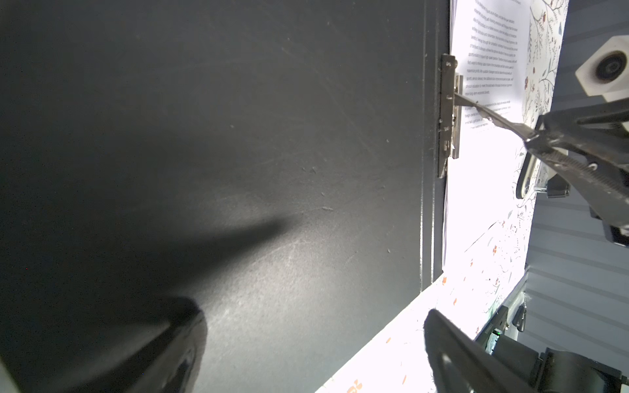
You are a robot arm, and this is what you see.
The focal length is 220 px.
**Question:** Depth reading at point [486, 154]? Measure in inches. Reply in plain English.
**Answer:** 11.0 in or so.

**Question:** Compute the depth of point [258, 84] in camera coordinates. Measure in inches. Reply in plain English.
**Answer:** It's roughly 3.8 in from the lens.

**Question:** camera to point [462, 128] distance pls
Measure in inches. Reply in plain English.
**Answer:** Its depth is about 9.0 in.

